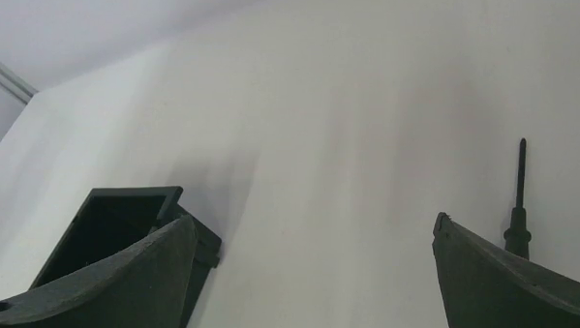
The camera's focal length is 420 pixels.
the bin at (x=111, y=223) z distance from camera	39.3 centimetres
the shaft depth value	28.3 centimetres
